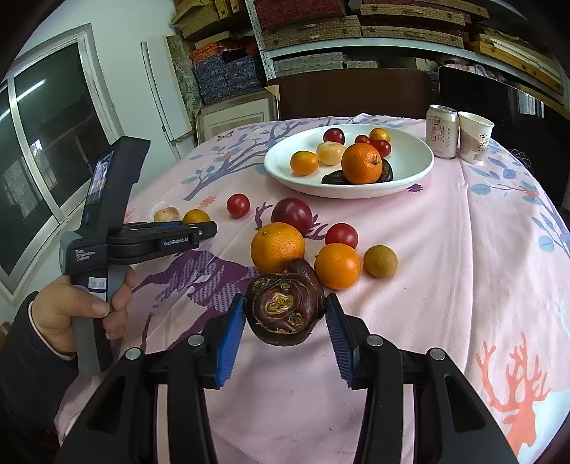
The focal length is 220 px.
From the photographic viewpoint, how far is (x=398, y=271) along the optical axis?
0.558ft

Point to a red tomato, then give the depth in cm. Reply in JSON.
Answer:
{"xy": [341, 236], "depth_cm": 18.3}

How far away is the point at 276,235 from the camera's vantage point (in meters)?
0.18

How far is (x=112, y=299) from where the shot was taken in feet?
0.47

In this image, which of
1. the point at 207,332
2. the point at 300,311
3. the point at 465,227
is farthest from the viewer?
the point at 465,227

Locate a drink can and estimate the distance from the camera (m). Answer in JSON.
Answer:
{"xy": [442, 131], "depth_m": 0.262}

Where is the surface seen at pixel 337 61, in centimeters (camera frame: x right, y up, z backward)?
(26.7, 95.5, -83.8)

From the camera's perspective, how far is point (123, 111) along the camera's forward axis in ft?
2.80

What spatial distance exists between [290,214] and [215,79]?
5.055 feet

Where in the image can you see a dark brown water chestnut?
(285,309)

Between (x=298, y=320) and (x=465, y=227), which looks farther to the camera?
(x=465, y=227)

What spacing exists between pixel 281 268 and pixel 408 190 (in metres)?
0.20

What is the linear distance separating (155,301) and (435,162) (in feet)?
1.46

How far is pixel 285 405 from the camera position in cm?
11.5

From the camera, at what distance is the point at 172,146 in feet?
4.11

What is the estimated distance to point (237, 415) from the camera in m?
0.11

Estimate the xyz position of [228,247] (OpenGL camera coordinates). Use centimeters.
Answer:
(-6.4, -0.5, -23.8)

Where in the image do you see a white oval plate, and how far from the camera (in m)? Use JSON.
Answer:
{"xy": [410, 178], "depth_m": 0.202}

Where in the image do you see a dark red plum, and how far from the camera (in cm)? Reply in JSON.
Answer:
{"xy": [292, 215], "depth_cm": 20.5}

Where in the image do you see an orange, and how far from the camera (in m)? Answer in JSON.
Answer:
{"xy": [362, 163], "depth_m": 0.194}

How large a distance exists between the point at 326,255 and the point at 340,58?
1.20 m

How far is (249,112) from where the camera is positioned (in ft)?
3.68

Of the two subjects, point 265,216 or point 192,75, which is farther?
point 192,75
